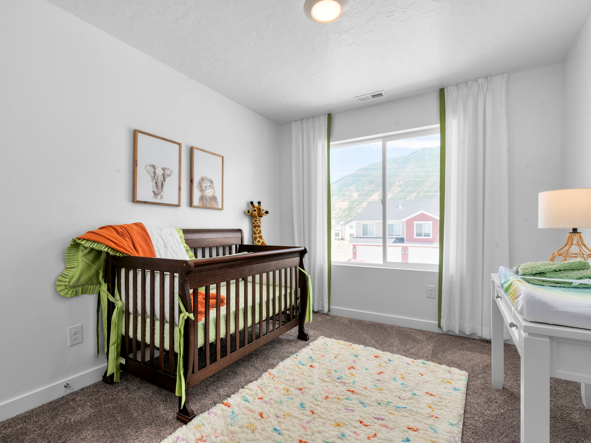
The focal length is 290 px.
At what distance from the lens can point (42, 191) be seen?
5.35 ft

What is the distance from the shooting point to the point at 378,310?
3053mm

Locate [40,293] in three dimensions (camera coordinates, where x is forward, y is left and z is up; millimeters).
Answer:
(1623, 1450, -410)

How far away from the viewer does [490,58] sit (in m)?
2.24

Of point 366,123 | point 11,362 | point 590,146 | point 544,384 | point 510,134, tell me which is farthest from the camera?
point 366,123

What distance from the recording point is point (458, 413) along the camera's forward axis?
1.48 meters

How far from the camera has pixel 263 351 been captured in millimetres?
2264

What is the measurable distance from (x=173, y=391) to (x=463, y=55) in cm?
298

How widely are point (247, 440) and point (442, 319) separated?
214 centimetres

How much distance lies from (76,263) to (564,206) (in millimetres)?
2726

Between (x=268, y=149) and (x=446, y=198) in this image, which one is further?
(x=268, y=149)

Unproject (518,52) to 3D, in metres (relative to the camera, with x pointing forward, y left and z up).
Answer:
(2.15, -1.68, 1.27)

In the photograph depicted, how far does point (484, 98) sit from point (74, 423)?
3.65m

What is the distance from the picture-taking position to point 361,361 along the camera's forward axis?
6.85ft

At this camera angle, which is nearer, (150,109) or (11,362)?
(11,362)

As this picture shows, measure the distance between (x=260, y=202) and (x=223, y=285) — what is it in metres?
1.29

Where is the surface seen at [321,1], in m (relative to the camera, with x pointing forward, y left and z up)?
(1.60, -0.14, 1.23)

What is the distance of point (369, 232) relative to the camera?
10.6 ft

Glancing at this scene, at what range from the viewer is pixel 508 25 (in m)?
1.86

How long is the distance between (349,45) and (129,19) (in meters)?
1.46

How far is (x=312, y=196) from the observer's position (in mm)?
3385

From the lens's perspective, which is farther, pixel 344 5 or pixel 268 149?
pixel 268 149

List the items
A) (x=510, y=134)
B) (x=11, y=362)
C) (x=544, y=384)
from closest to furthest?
(x=544, y=384) → (x=11, y=362) → (x=510, y=134)
